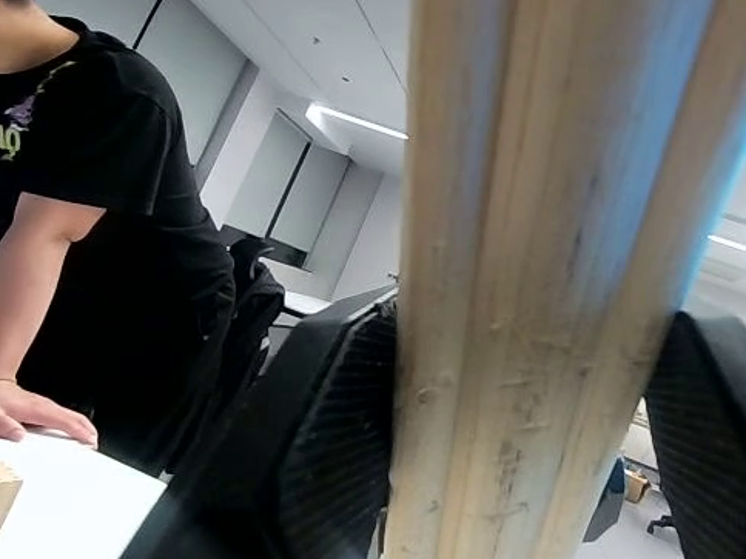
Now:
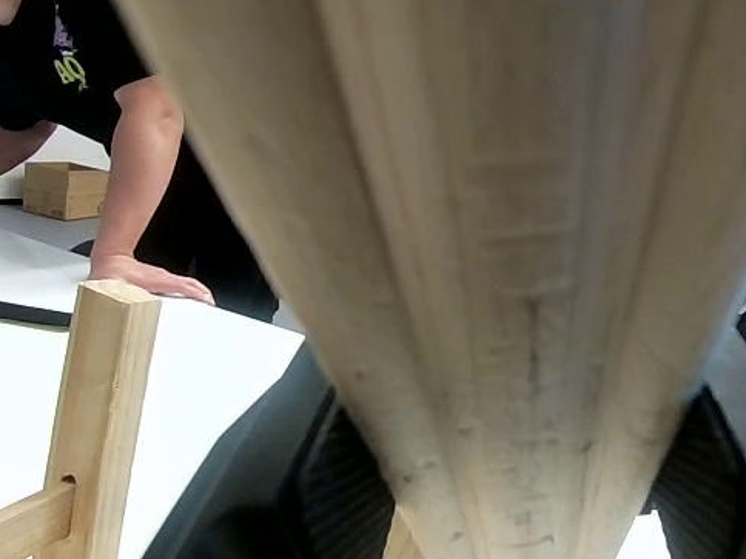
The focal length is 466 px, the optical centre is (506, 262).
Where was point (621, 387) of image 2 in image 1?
moved
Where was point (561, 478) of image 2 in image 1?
moved
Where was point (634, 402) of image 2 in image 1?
moved
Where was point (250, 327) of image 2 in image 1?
[134, 477]
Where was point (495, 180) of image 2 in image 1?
moved
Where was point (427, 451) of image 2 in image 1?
moved
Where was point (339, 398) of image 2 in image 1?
on the gripper
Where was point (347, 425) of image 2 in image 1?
on the gripper
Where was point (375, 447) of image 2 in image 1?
on the gripper
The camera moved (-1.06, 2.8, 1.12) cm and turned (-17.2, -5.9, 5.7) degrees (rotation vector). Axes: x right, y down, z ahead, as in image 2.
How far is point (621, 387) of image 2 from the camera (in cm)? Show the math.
Match in image 1: it moved, so can't triangulate
Depth by eye ~ 5.5 cm
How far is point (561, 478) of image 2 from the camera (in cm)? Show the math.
Match in image 1: it moved, so can't triangulate
Depth by eye ~ 6.6 cm
